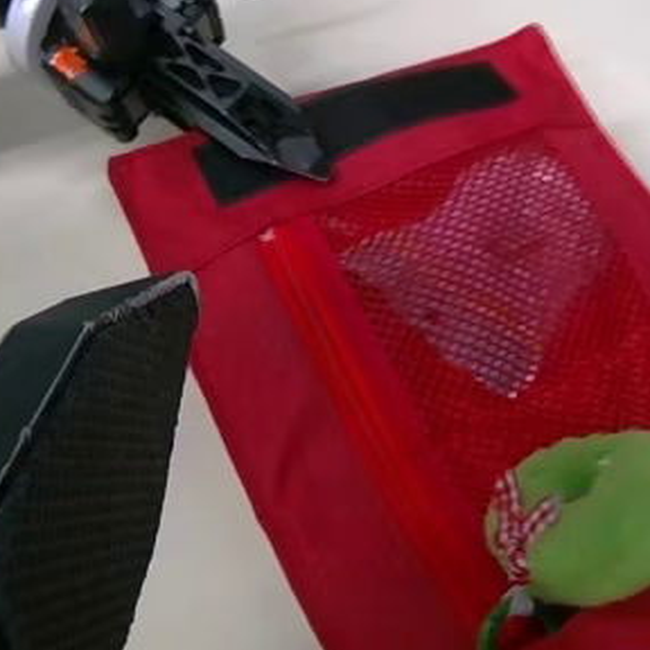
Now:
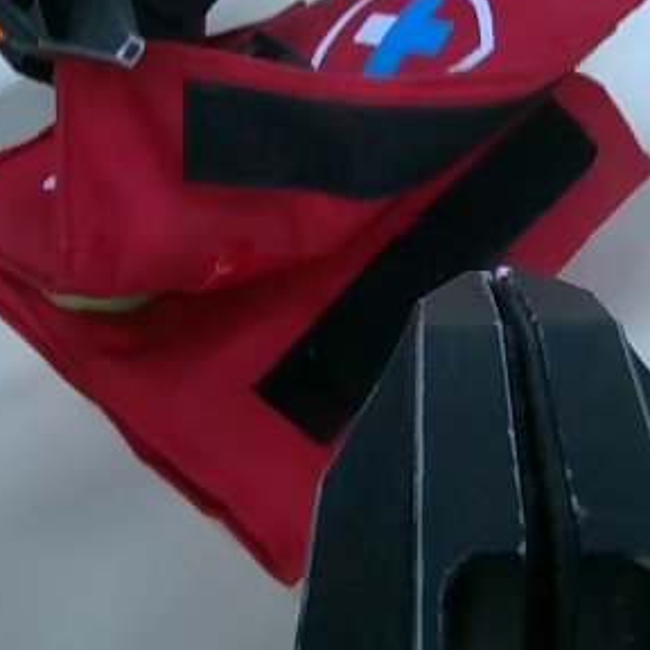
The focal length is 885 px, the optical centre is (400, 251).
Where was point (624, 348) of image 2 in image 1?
on the gripper
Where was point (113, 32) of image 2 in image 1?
moved
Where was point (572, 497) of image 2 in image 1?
on the gripper
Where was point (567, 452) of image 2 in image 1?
on the gripper
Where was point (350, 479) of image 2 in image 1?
on the gripper
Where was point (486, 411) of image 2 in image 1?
on the gripper
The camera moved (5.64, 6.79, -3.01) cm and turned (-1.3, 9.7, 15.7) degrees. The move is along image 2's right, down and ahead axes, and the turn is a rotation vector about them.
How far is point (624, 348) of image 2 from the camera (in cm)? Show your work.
Same point in image 1: it moves with the camera, so can't triangulate
Depth ~ 7.4 cm
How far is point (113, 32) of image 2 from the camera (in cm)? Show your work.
Same point in image 1: it moved, so can't triangulate
Depth ~ 18.4 cm
